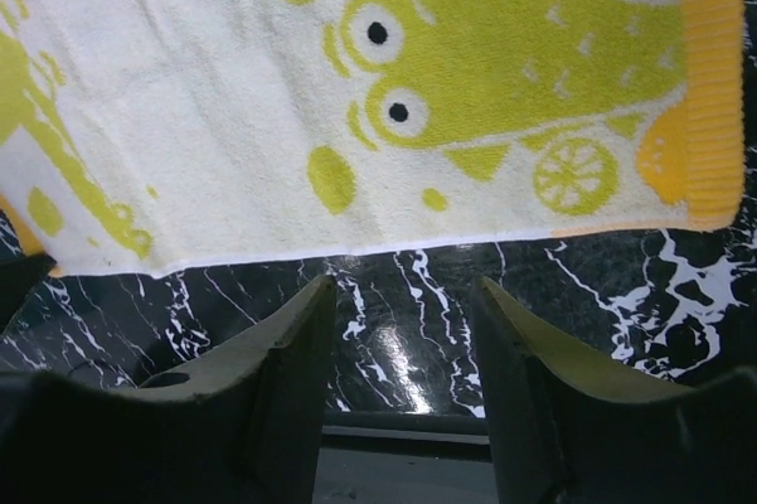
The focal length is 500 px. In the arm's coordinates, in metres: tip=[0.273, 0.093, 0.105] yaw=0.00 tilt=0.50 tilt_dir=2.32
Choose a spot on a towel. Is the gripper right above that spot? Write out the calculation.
Towel: pixel (247, 88)
Going straight down, the gripper lands at: (474, 171)
Error right in the image ≈ -0.118 m
Error up in the image ≈ 0.029 m
Image right, in the arm's axes = (cos(yaw), sin(yaw)) = (cos(0.00), sin(0.00)) = (1.000, 0.000)
Image up, in the arm's axes = (-sin(yaw), cos(yaw)) = (0.000, 1.000)
Move = error right × image right + error up × image up = -0.118 × (1.000, 0.000) + 0.029 × (0.000, 1.000) = (-0.118, 0.029) m
Target = tip + move = (0.273, 0.093) + (-0.118, 0.029) = (0.155, 0.122) m
Distance to move = √((-0.118)² + 0.029²) = 0.122 m
Lined up (within 0.02 m)? 0.122 ≥ 0.02, so no
